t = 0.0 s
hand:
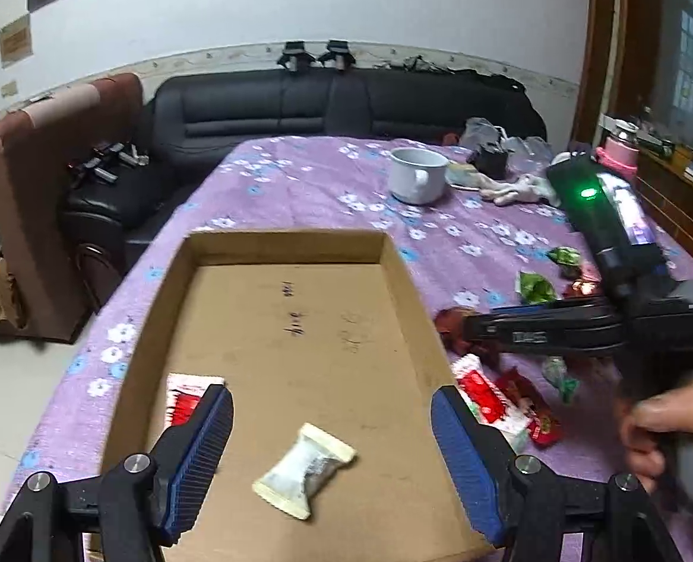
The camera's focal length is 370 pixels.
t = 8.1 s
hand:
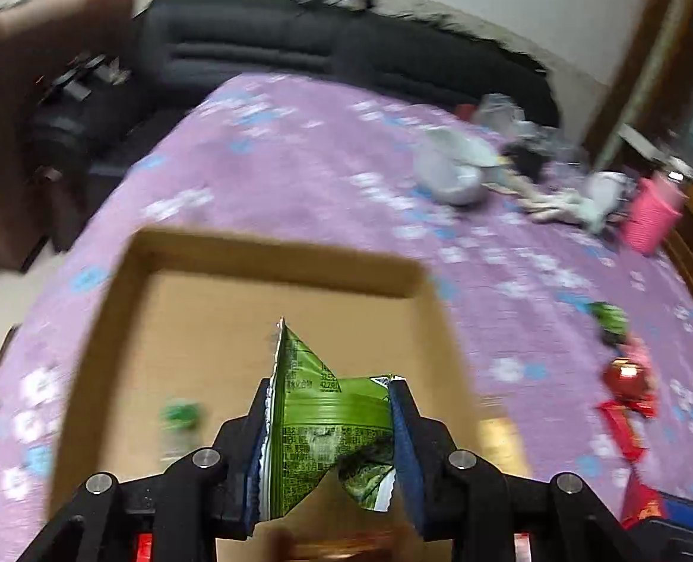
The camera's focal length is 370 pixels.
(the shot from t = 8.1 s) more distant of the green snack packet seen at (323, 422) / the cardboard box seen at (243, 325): cardboard box
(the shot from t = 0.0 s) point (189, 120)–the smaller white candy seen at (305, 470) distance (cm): 160
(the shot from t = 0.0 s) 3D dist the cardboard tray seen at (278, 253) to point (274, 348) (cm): 12
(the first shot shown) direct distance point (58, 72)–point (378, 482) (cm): 237
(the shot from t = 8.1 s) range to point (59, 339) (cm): 17
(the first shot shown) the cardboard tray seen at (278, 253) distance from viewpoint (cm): 36
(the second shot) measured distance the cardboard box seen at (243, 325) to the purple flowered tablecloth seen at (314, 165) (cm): 22
